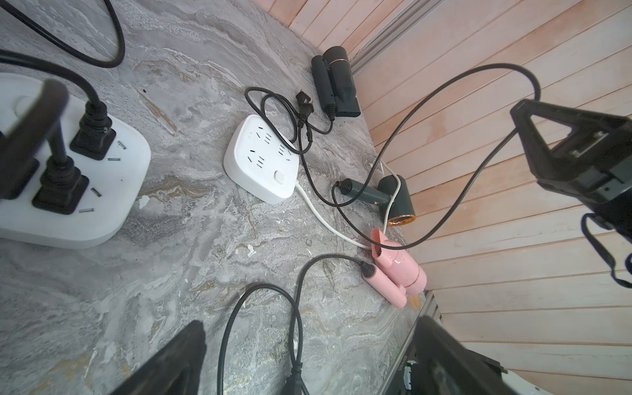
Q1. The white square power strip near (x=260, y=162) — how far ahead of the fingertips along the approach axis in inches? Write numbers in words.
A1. eight inches

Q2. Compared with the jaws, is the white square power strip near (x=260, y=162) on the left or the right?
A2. left

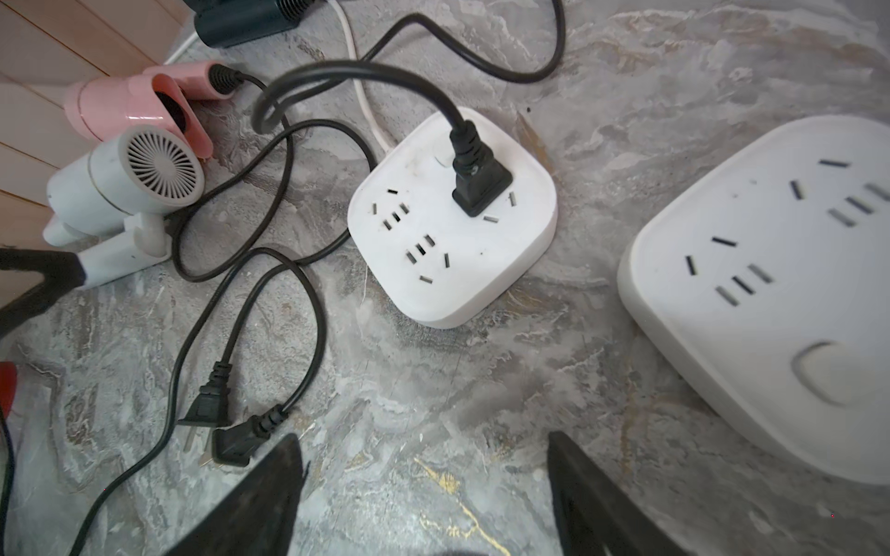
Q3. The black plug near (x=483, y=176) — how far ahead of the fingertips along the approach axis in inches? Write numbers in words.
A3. three inches

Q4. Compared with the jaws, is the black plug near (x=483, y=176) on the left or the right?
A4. right

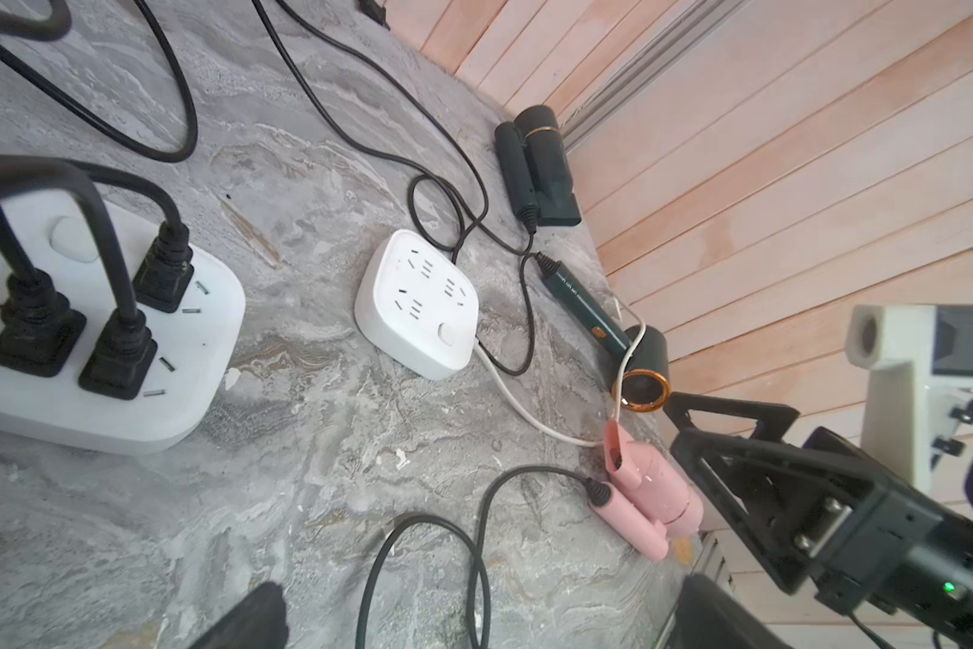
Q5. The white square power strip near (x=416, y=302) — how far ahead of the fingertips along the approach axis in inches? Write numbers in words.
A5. nine inches

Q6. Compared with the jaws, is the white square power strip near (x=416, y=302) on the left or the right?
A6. left

